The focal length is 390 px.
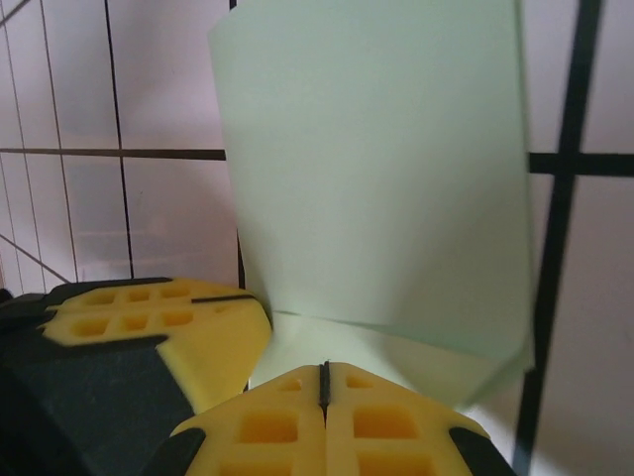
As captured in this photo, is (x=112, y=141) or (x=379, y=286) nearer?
(x=379, y=286)

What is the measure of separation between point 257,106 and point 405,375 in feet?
0.305

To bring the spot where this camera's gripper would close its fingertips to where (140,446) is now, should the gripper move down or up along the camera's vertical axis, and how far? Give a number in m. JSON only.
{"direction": "down", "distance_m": 0.023}

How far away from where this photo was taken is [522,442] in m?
0.086

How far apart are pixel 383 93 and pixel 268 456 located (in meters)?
0.081

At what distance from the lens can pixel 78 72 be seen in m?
0.224

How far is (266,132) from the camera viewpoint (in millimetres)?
125

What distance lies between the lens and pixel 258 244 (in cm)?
13.8

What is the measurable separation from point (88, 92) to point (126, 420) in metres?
0.191

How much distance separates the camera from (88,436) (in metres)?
0.103

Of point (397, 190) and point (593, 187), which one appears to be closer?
point (593, 187)

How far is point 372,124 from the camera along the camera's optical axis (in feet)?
0.324

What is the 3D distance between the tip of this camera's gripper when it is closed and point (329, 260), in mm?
37

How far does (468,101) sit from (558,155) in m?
0.021

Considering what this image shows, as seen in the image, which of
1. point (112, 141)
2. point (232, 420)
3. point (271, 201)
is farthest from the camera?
point (112, 141)

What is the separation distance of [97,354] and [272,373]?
63 mm

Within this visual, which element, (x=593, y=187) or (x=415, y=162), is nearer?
(x=593, y=187)

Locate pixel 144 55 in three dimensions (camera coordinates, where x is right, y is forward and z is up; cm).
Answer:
(-7.6, 17.0, 8.2)

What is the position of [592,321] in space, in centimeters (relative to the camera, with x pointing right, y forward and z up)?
(5.2, 7.3, -1.5)

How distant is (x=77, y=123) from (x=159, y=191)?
4.15 inches

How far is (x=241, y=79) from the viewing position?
130 mm

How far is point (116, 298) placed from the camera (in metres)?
0.133

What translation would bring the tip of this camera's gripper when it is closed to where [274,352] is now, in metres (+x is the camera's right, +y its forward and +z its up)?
(-0.017, 0.048, -0.005)

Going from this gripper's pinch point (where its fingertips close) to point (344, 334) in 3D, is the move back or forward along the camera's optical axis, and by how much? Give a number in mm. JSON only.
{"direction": "forward", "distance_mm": 24}

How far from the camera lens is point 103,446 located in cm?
10.5

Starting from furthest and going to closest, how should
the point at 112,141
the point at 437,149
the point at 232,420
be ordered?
1. the point at 112,141
2. the point at 437,149
3. the point at 232,420

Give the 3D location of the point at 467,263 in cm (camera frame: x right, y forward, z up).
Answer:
(3.4, 8.8, -0.5)
